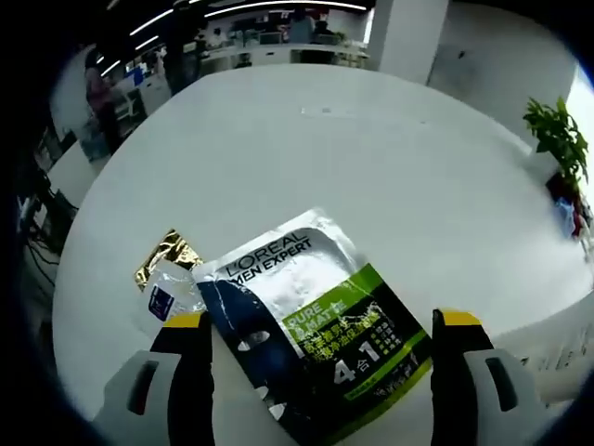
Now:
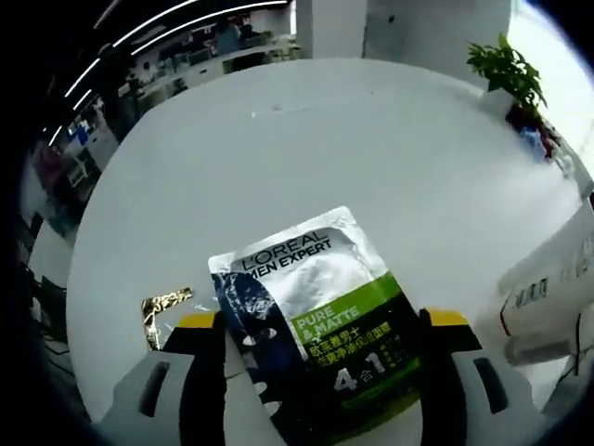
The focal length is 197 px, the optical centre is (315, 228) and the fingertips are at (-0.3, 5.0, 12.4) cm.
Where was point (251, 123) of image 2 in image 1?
[298, 117]
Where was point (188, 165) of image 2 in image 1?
[227, 141]
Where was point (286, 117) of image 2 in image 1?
[332, 121]
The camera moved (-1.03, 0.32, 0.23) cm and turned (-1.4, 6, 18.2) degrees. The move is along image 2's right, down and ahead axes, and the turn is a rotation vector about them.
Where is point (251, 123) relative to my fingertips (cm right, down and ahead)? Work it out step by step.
In image 1: (298, 117)
Lens distortion: too large to triangulate
Depth ≈ 25.3 cm
Right of the camera ≈ -9.6 cm
Down from the camera ≈ -15.8 cm
Offset = (right, down, depth) - fingertips = (-9.6, -15.8, 25.3) - (-0.3, 5.0, 12.4) = (-9.3, -20.8, 12.9) cm
If I closed now, would that point be between the fingertips? no
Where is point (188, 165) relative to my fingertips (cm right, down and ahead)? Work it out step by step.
In image 1: (227, 141)
Lens distortion: too large to triangulate
Depth ≈ 20.5 cm
Right of the camera ≈ -16.4 cm
Down from the camera ≈ -8.1 cm
Offset = (right, down, depth) - fingertips = (-16.4, -8.1, 20.5) - (-0.3, 5.0, 12.4) = (-16.1, -13.1, 8.1) cm
If I closed now, would that point be between the fingertips? no
